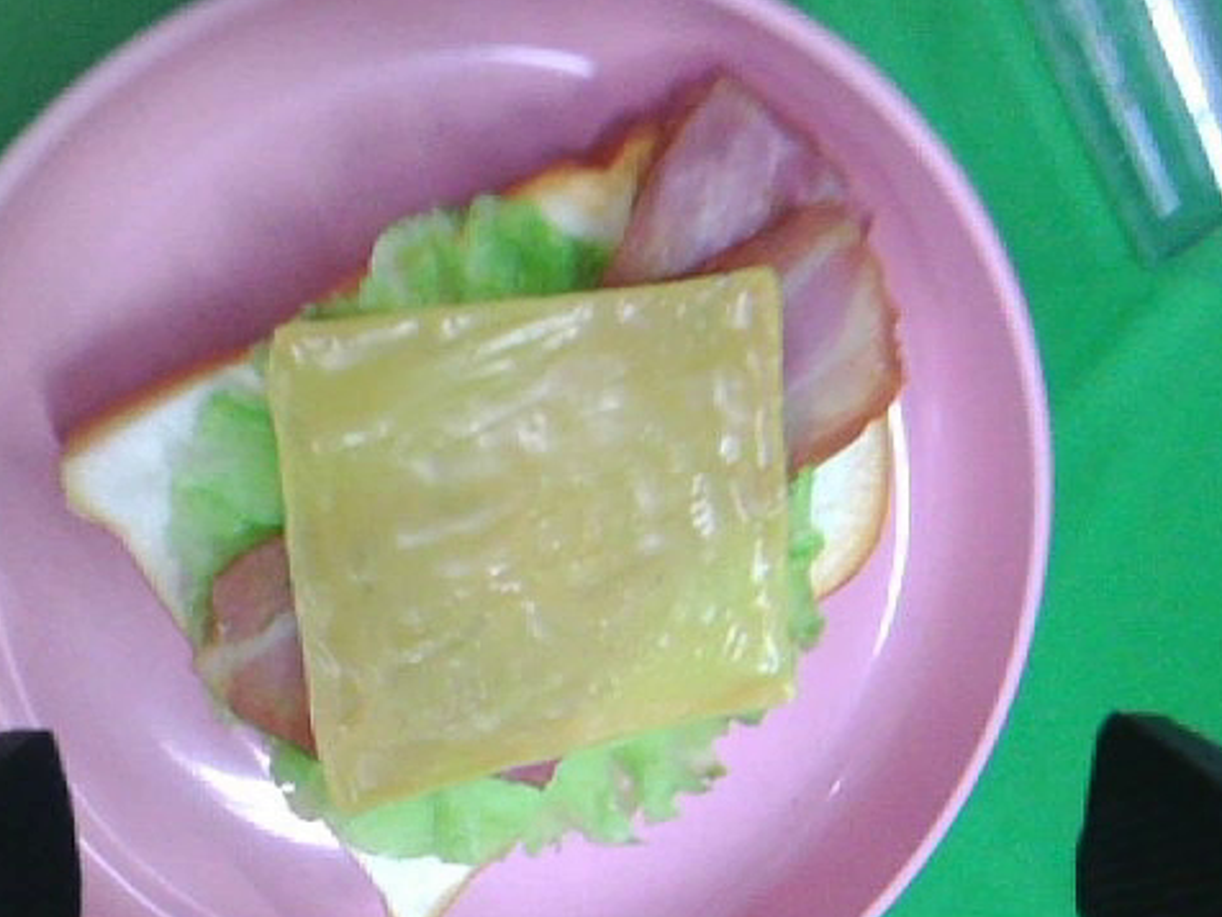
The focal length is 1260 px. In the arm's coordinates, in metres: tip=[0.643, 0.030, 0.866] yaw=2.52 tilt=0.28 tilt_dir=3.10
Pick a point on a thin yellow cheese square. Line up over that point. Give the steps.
Thin yellow cheese square: at (535, 484)
Going straight down, the gripper lands at: (429, 544)
Error right in the picture ~ 0.018 m
Error up in the picture ~ 0.011 m
Picture right, in the arm's axes = (cos(yaw), sin(yaw)) = (cos(2.52), sin(2.52)) = (-0.813, 0.582)
Picture up, in the arm's axes = (-sin(yaw), cos(yaw)) = (-0.582, -0.813)
Move = error right * picture right + error up * picture up = 0.018 * (-0.813, 0.582) + 0.011 * (-0.582, -0.813) = (-0.021, 0.002) m
Target = tip + move = (0.643, 0.030) + (-0.021, 0.002) = (0.622, 0.032) m
Distance to move = sqrt((-0.021)**2 + 0.002**2) = 0.021 m
Lined up to begin with (within 0.02 m)? 0.021 >= 0.02, so no
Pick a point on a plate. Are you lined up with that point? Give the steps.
Plate: at (368, 83)
Going straight down, the gripper lands at: (429, 544)
Error right in the picture ~ -0.008 m
Error up in the picture ~ 0.076 m
Picture right, in the arm's axes = (cos(yaw), sin(yaw)) = (cos(2.52), sin(2.52)) = (-0.813, 0.582)
Picture up, in the arm's axes = (-sin(yaw), cos(yaw)) = (-0.582, -0.813)
Move = error right * picture right + error up * picture up = -0.008 * (-0.813, 0.582) + 0.076 * (-0.582, -0.813) = (-0.038, -0.066) m
Target = tip + move = (0.643, 0.030) + (-0.038, -0.066) = (0.605, -0.036) m
Distance to move = sqrt((-0.038)**2 + (-0.066)**2) = 0.076 m
Lined up (within 0.02 m)? 0.076 >= 0.02, so no
